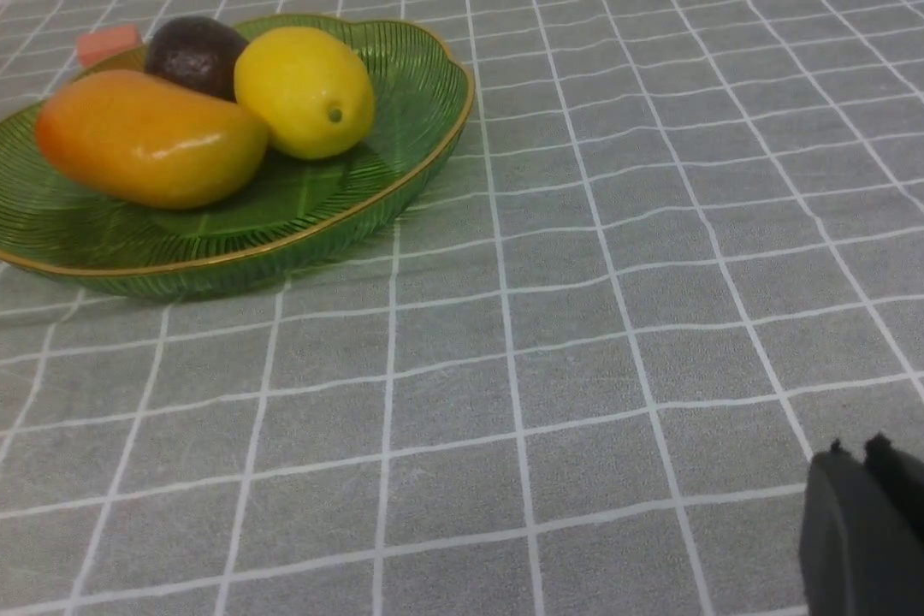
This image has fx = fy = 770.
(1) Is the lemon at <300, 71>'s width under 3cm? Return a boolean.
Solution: false
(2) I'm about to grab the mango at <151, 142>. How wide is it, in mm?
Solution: About 59mm across.
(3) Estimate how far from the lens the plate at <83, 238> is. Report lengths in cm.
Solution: It's roughly 37.8cm from the lens.
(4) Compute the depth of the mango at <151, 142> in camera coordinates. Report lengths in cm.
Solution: Its depth is about 34.8cm.
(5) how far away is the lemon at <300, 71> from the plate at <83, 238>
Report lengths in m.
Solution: ~0.133m
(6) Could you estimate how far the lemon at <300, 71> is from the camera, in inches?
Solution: 14.6in.
